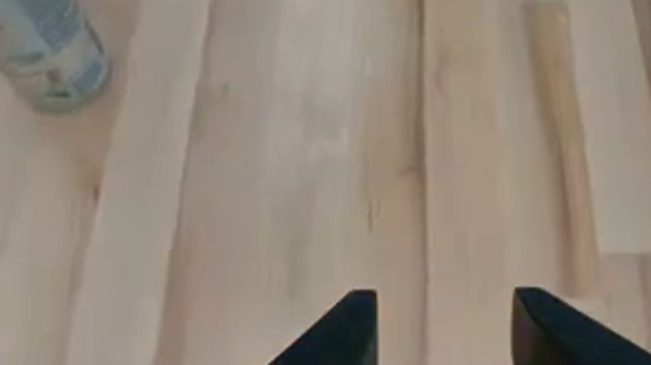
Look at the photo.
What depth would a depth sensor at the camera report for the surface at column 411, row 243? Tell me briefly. About 39.2 cm from the camera.
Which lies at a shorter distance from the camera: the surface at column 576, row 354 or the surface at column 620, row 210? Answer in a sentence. The surface at column 576, row 354 is closer to the camera.
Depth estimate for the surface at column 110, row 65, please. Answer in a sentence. It's 45.5 cm away.
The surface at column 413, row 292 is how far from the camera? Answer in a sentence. The surface at column 413, row 292 sits about 38.0 cm away.
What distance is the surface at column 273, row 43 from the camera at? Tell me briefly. Depth: 45.9 cm.
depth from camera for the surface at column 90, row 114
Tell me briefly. 44.5 cm, roughly.
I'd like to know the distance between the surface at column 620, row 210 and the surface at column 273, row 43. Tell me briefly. Just about 23.3 cm.
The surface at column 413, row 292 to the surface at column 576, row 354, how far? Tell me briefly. Somewhere around 30.5 cm.
